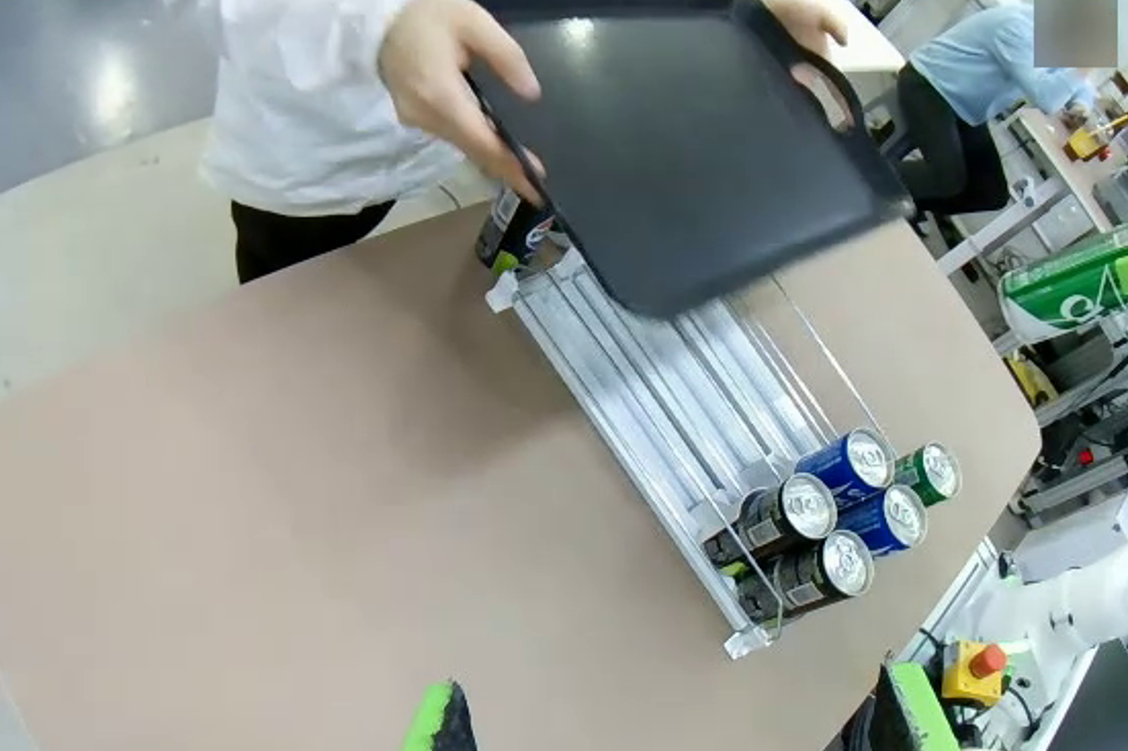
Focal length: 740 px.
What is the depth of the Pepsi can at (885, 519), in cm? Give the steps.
Real span ≈ 4.6 cm
Edge pixels: (874, 497), (900, 549)
Span in the image = √((900 − 874)² + (549 − 497)²) = 58 px
Depth = focal length × real span ÷ span in the image = 740 × 4.6 ÷ 58 = 58.7 cm
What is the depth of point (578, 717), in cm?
53.6
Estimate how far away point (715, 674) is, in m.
0.601
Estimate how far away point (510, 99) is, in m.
0.450
